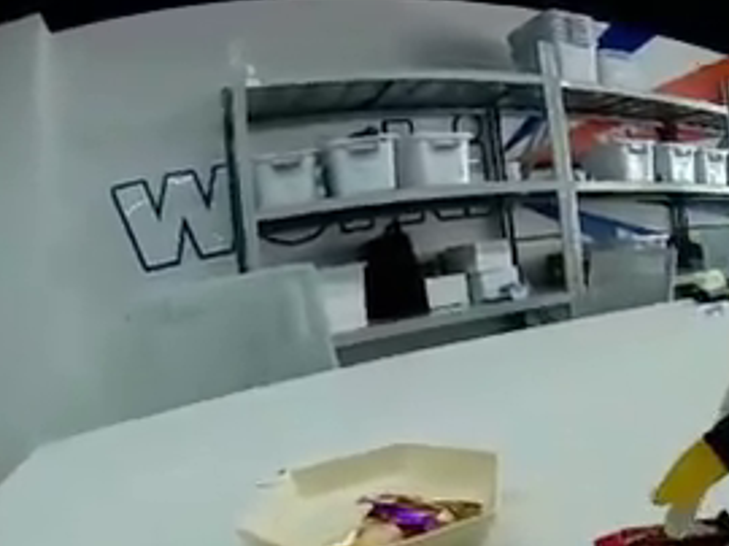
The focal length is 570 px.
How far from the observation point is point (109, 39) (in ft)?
8.863

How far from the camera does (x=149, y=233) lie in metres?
2.702

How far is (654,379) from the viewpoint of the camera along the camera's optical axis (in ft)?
2.308

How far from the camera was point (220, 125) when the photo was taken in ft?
9.421

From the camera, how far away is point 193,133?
2.822m

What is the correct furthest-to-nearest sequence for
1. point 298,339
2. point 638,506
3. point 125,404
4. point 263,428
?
point 125,404, point 298,339, point 263,428, point 638,506

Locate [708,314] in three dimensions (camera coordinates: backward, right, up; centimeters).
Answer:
(-119.4, 81.8, -7.0)

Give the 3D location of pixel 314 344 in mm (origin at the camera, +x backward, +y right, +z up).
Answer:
(-1275, -113, -156)

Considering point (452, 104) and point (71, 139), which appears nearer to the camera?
point (71, 139)

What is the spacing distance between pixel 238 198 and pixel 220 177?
18.6cm

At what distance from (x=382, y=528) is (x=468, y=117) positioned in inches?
124.93

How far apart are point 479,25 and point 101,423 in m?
3.116

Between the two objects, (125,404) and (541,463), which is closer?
(541,463)

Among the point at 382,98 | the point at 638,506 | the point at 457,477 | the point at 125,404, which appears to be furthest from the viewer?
the point at 382,98

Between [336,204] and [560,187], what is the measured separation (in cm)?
108.7

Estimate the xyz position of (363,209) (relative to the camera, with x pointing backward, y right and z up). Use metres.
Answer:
(-2.907, -0.014, 0.323)

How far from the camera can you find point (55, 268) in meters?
2.488

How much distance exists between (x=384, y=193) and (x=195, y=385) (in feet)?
4.707

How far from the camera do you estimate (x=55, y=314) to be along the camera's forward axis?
2.465 metres

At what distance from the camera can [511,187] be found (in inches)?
104.38

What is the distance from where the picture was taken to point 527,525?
1.225 feet

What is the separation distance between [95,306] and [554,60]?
256.5cm
